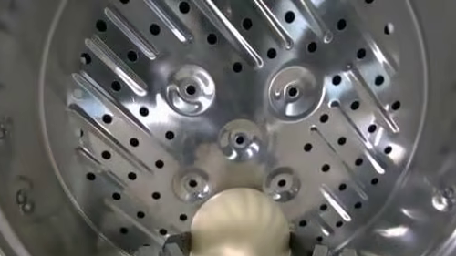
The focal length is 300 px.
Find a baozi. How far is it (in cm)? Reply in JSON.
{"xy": [240, 226], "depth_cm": 22.8}
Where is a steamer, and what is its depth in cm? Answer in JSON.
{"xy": [5, 137], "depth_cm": 17.2}
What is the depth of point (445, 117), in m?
0.21
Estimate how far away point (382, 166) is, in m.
0.24
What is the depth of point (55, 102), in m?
0.20
